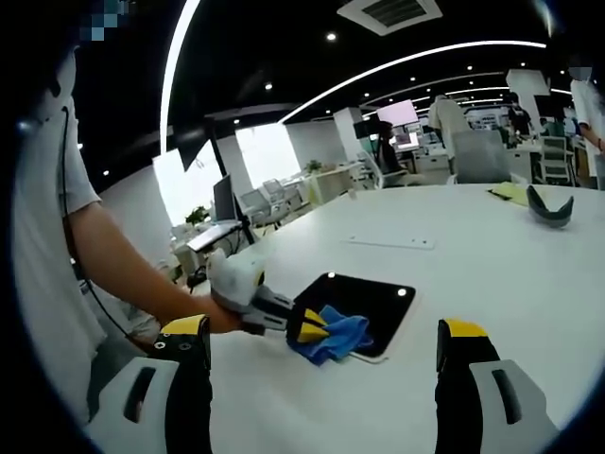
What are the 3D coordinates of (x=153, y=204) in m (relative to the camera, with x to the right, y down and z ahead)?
(-3.596, -0.594, 3.290)

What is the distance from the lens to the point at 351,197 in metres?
1.13

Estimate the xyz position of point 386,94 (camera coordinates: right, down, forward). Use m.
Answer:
(2.031, -4.009, 4.544)

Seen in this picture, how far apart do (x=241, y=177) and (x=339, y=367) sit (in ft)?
16.62

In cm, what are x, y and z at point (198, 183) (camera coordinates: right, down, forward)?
(-269.2, -108.5, 387.4)

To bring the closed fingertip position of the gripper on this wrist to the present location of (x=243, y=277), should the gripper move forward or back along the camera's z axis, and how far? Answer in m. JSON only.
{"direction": "forward", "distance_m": 0.110}

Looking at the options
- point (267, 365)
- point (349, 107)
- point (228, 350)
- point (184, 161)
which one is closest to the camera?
point (267, 365)

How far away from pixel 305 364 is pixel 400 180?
2.16 metres

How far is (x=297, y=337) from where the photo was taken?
25.1cm

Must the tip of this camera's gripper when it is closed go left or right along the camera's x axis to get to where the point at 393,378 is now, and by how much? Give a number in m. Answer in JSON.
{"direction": "right", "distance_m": 0.082}

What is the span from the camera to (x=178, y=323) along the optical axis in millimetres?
82

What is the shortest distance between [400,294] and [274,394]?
257mm

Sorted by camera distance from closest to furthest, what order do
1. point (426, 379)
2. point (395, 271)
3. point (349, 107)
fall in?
point (426, 379) → point (395, 271) → point (349, 107)

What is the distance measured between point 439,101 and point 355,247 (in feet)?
6.46

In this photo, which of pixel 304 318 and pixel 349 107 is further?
pixel 349 107

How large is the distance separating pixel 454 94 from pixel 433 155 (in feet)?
14.81

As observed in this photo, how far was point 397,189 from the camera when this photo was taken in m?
1.01

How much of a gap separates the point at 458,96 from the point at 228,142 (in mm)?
6822

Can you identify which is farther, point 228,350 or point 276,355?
point 228,350

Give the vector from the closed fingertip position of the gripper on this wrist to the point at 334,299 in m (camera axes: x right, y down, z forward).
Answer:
(0.023, 0.074, 0.237)

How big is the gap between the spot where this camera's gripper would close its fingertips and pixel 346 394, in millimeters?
154

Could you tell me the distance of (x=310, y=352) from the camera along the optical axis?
24.7cm

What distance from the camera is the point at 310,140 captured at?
557.7 centimetres

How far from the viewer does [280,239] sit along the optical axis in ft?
2.73

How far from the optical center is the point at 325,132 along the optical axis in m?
5.83

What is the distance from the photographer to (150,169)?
3158 millimetres

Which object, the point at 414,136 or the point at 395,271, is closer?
the point at 395,271
